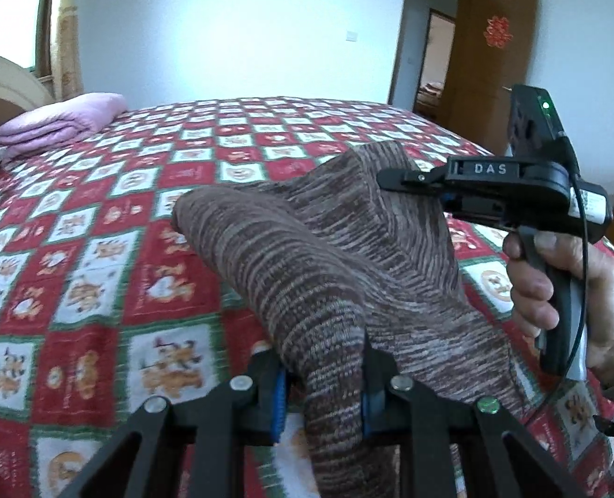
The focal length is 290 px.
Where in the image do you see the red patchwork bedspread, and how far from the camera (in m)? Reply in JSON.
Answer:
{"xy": [95, 237], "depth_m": 0.306}

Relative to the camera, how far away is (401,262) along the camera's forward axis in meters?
0.185

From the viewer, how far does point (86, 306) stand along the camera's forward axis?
0.727 ft

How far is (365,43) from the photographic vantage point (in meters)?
1.907

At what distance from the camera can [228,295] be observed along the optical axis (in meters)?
0.253

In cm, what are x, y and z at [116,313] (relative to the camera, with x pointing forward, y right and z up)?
(22.2, -18.0, -5.9)

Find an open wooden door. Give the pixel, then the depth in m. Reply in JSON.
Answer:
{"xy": [489, 73], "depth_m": 1.937}

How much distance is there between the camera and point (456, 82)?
2.391 meters

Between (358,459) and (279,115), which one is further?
(279,115)

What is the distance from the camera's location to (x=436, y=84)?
3545 mm

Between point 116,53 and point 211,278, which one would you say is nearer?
point 211,278

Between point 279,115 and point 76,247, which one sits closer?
point 76,247

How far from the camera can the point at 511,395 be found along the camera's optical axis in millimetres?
140

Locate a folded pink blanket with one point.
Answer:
(63, 122)

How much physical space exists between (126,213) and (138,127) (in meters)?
0.586

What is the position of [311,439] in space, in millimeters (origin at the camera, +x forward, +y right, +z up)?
(84, 1, -66)

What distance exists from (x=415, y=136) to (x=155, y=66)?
1871 mm

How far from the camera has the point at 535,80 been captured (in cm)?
151.7

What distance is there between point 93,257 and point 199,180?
0.224 m

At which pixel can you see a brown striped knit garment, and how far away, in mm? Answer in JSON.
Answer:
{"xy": [330, 274], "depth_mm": 112}

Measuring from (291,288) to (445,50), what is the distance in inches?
187.12
